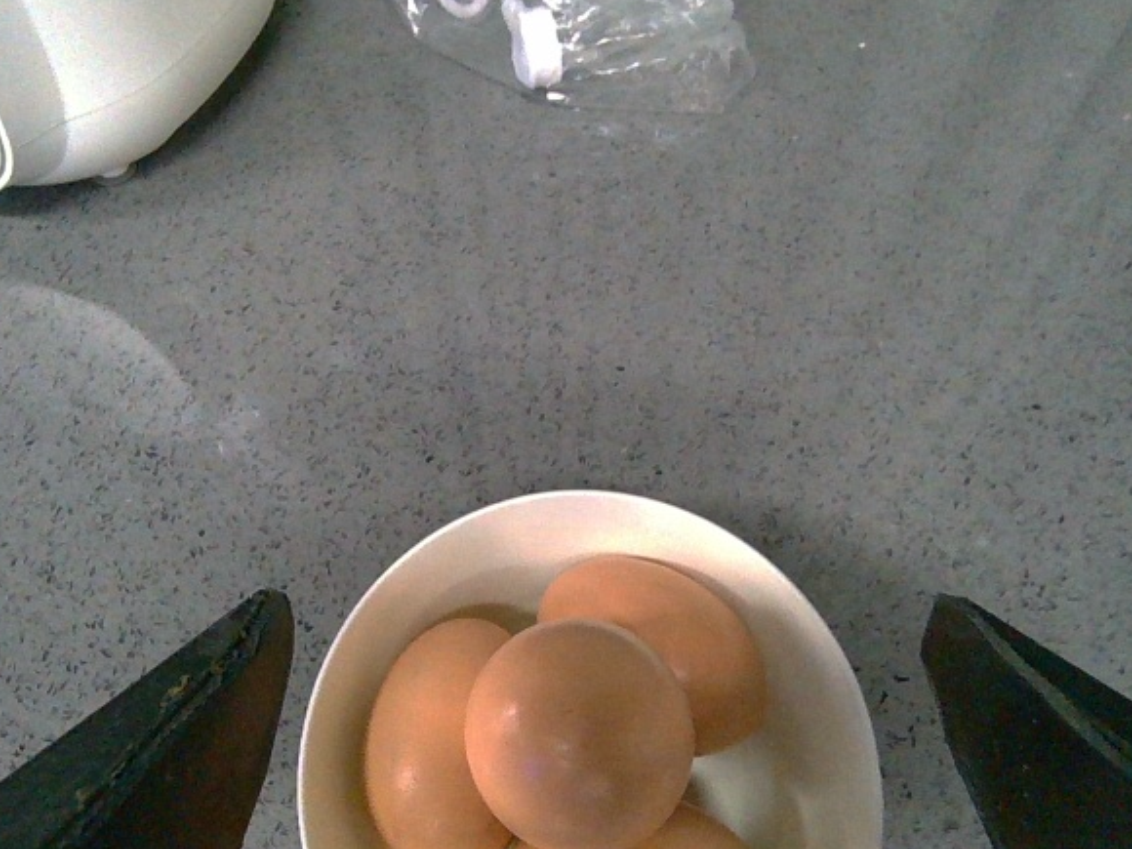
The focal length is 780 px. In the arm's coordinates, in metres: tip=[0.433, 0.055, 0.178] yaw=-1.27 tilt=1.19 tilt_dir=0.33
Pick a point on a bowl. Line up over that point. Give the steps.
Bowl: at (795, 785)
Spot straight below the gripper: (593, 710)
Offset right in the image ≈ 0.046 m
Offset up in the image ≈ 0.003 m
Image right, in the arm's axes = (cos(yaw), sin(yaw)) = (cos(-1.27), sin(-1.27)) = (0.296, -0.955)
Image up, in the arm's axes = (-sin(yaw), cos(yaw)) = (0.955, 0.296)
Move = offset right · image right + offset up · image up = 0.046 · (0.296, -0.955) + 0.003 · (0.955, 0.296) = (0.016, -0.043) m
New position = tip + move = (0.433, 0.055) + (0.016, -0.043) = (0.449, 0.012) m
Length of the move = √(0.016² + (-0.043)²) = 0.046 m
Lined up before the move (within 0.02 m)? 0.046 ≥ 0.02, so no
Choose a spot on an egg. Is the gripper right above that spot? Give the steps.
Egg: at (646, 598)
Spot straight below the gripper: (593, 710)
Offset right in the image ≈ 0.014 m
Offset up in the image ≈ 0.038 m
Image right, in the arm's axes = (cos(yaw), sin(yaw)) = (cos(-1.27), sin(-1.27)) = (0.296, -0.955)
Image up, in the arm's axes = (-sin(yaw), cos(yaw)) = (0.955, 0.296)
Move = offset right · image right + offset up · image up = 0.014 · (0.296, -0.955) + 0.038 · (0.955, 0.296) = (0.040, -0.002) m
New position = tip + move = (0.433, 0.055) + (0.040, -0.002) = (0.473, 0.053) m
Length of the move = √(0.040² + (-0.002)²) = 0.040 m
Lined up (within 0.02 m)? 0.040 ≥ 0.02, so no
